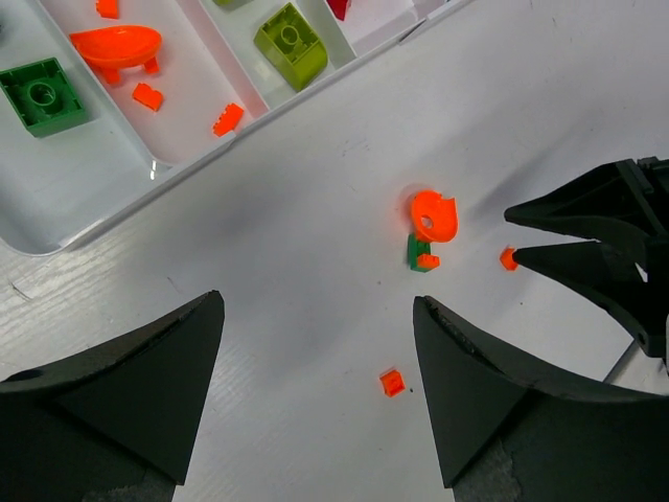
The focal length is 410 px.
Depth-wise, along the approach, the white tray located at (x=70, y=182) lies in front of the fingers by 10.9 cm.
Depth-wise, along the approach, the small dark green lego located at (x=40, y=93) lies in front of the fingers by 13.4 cm.
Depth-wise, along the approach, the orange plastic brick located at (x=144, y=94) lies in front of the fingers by 16.0 cm.
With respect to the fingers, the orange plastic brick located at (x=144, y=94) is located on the left.
